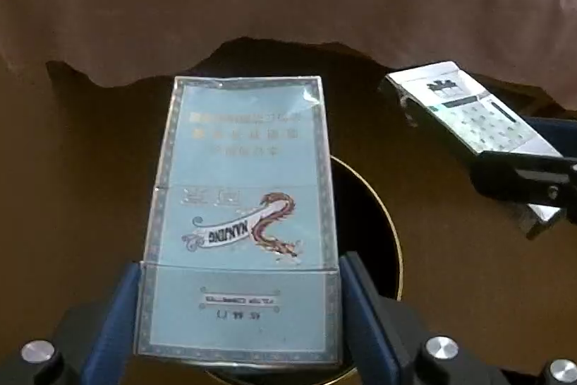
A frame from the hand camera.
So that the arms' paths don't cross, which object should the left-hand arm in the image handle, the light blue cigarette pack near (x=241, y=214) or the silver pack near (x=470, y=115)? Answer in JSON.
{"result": "the light blue cigarette pack"}
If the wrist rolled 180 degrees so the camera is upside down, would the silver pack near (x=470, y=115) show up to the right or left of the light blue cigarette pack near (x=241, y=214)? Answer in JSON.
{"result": "left"}
